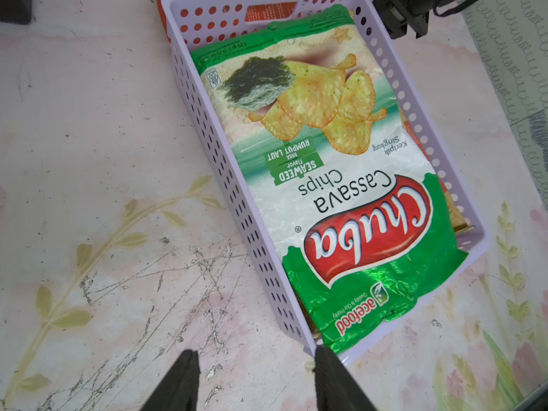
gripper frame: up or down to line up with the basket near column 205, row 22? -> up
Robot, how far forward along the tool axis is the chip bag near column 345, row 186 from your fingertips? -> approximately 16.1 centimetres
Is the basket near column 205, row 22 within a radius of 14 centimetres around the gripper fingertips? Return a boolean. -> false
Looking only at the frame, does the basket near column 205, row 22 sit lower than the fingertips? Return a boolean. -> false
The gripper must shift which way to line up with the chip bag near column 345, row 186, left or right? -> right
